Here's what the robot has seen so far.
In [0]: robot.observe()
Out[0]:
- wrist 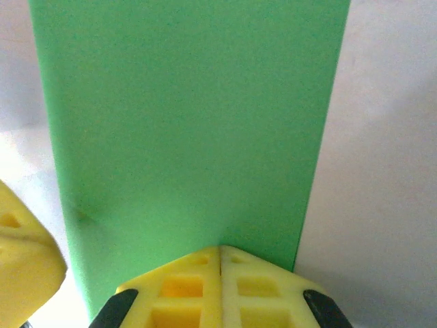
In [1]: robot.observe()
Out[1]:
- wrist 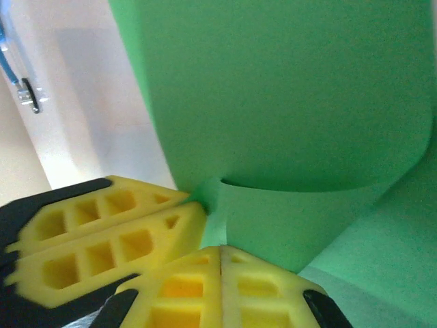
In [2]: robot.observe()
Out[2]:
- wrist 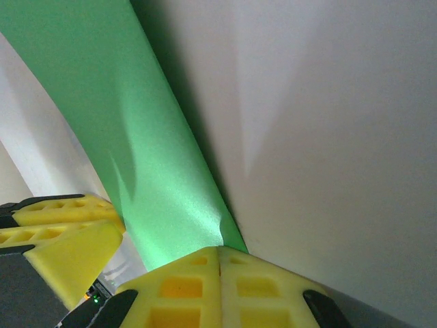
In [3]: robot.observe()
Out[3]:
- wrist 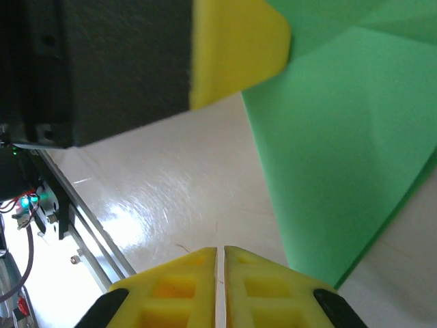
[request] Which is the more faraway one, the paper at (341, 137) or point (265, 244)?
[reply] Point (265, 244)
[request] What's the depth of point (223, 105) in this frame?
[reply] 11.4 cm
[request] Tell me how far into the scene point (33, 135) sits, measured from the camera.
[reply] 7.8 cm
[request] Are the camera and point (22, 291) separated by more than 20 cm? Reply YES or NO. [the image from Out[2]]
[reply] NO
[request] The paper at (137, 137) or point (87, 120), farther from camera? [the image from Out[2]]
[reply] Point (87, 120)
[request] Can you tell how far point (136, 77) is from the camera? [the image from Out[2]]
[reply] 7.6 cm
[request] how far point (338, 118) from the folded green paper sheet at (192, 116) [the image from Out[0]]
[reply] 4.1 cm
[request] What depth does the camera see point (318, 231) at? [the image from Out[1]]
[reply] 7.4 cm
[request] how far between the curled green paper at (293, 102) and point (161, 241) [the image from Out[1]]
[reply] 6.3 cm
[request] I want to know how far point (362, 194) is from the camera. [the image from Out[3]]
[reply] 8.4 cm
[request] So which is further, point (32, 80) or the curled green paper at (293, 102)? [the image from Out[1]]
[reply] Point (32, 80)
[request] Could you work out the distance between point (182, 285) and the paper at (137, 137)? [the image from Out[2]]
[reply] 5.1 cm
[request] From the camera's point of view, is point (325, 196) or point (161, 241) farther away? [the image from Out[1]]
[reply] Point (161, 241)
